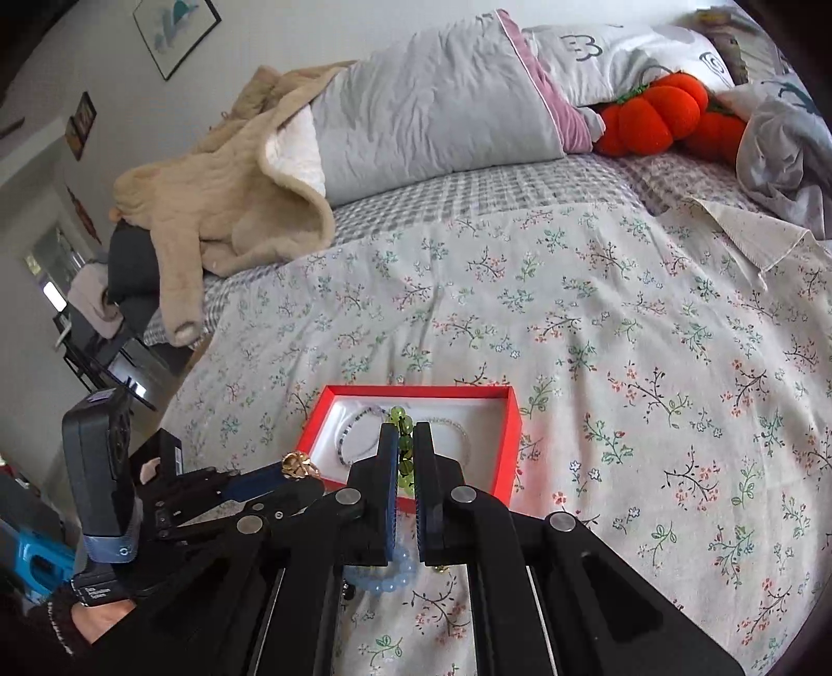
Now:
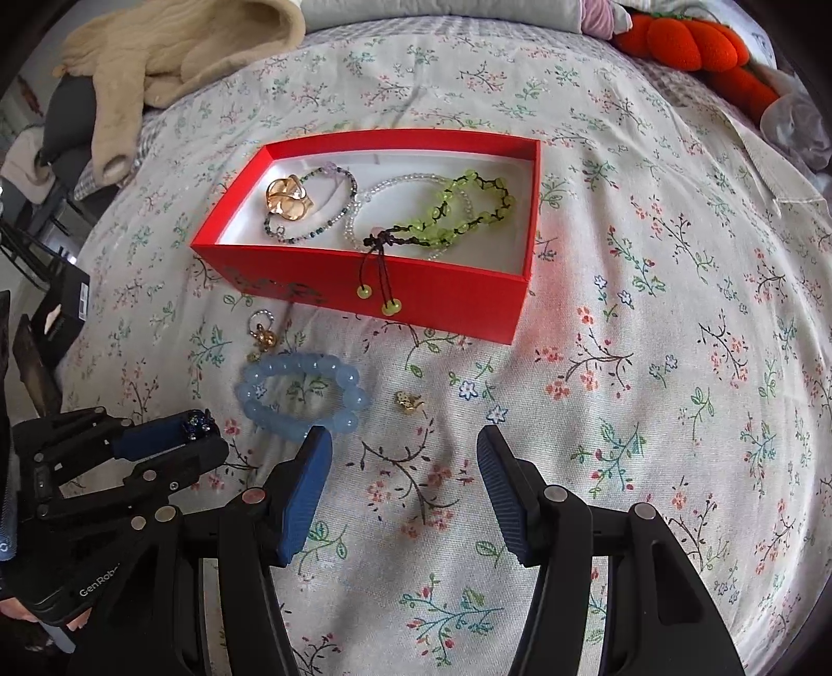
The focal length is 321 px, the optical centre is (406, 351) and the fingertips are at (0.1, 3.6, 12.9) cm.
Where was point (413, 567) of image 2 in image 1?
[442, 660]
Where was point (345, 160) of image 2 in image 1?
[386, 403]
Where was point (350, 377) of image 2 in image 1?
[403, 555]
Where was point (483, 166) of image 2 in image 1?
[476, 409]
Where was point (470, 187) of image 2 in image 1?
[469, 428]
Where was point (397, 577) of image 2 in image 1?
[431, 667]
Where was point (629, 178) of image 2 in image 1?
[607, 353]
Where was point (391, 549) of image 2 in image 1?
[429, 651]
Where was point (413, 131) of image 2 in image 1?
[428, 388]
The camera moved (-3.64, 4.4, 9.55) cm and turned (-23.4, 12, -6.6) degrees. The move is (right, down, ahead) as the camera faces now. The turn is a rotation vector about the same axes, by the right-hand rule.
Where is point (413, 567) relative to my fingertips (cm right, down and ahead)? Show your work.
Same point in image 1: (442, 660)
Lens distortion: too large to triangulate
Estimated depth ≈ 11.5 cm
Right of the camera ≈ 0.3 cm
Down from the camera ≈ 9.3 cm
From the fingertips = (right, down, depth) - fingertips = (0.3, 9.3, 11.5) - (0.1, 3.6, 12.9) = (0.2, 5.7, -1.4) cm
Between the fingers? no
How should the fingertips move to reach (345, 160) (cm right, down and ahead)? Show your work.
Same point in image 1: (386, 403)
Lens distortion: too large to triangulate
Estimated depth ≈ 16.7 cm
Right of the camera ≈ -3.7 cm
Down from the camera ≈ -11.6 cm
From the fingertips = (right, down, depth) - fingertips = (-3.7, -11.6, 16.7) - (0.1, 3.6, 12.9) = (-3.8, -15.2, 3.8) cm
Between the fingers? no
